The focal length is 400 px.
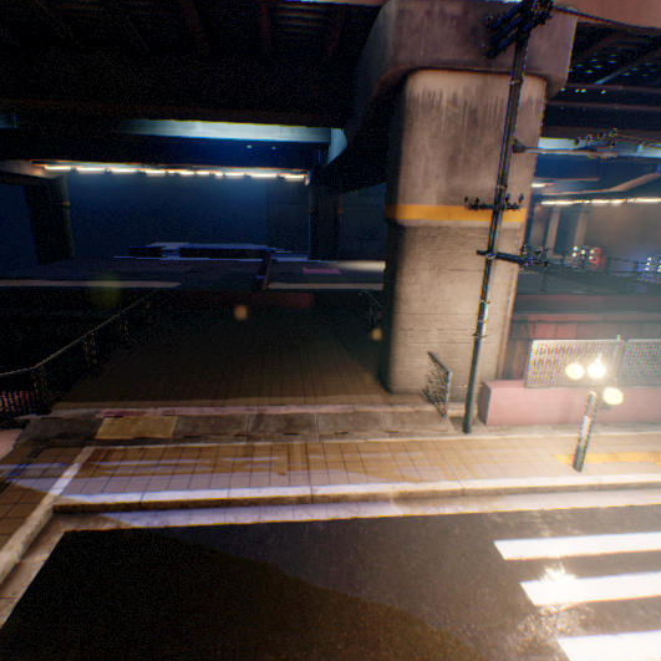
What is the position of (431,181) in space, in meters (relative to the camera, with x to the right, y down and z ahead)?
(2.34, -3.51, 9.35)

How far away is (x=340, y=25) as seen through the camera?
9.62 meters

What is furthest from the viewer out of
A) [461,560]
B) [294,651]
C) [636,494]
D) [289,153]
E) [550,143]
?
[289,153]

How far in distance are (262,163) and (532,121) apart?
72.1 ft

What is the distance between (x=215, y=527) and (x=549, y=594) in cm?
509

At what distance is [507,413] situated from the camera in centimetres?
973

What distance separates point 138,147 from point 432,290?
1000 inches

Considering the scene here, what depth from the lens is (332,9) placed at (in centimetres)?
951

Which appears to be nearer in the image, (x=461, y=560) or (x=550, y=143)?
(x=461, y=560)

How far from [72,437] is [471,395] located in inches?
346

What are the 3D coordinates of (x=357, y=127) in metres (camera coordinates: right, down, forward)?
(0.77, -5.87, 11.44)

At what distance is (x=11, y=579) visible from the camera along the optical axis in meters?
5.51

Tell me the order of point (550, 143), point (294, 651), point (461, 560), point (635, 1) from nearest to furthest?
point (294, 651), point (461, 560), point (635, 1), point (550, 143)

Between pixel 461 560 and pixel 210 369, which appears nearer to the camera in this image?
pixel 461 560

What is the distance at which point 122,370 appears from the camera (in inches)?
462

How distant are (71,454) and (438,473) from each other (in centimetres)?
740

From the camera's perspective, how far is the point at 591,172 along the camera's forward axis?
3088cm

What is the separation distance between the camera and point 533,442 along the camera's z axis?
921 centimetres

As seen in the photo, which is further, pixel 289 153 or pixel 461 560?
pixel 289 153

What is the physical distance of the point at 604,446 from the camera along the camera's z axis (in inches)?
362

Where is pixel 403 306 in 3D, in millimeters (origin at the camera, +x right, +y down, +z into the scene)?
(1856, -617, 10252)

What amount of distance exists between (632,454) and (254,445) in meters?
8.19

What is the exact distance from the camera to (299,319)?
1805cm
